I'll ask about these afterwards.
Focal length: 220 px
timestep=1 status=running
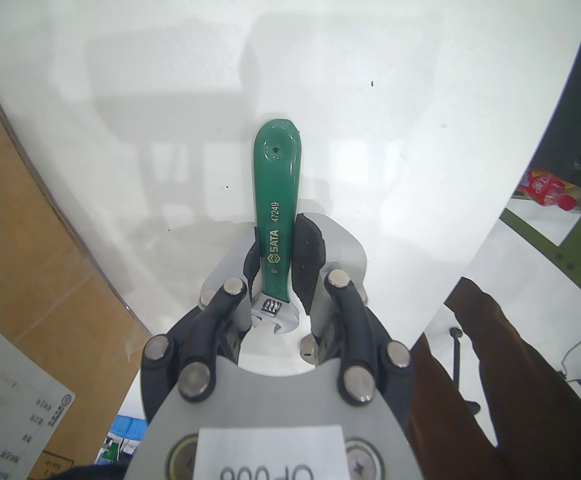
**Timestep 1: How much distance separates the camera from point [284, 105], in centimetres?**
About 8.5 cm

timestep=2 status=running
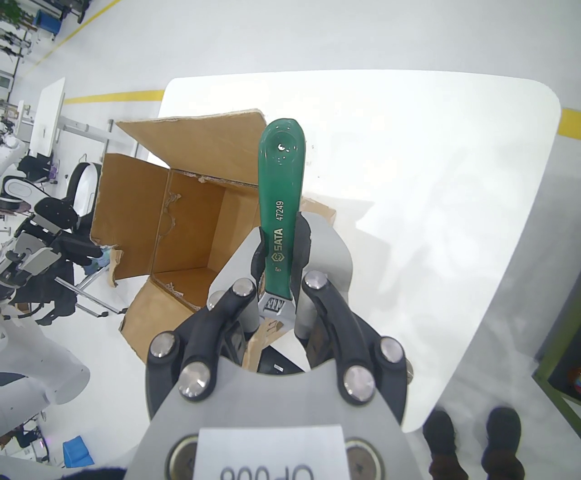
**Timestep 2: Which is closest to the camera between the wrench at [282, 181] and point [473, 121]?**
The wrench at [282, 181]

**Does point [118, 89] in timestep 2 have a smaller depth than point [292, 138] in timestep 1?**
No

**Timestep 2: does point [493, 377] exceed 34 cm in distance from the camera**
Yes

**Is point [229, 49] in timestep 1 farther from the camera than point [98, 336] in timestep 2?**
No

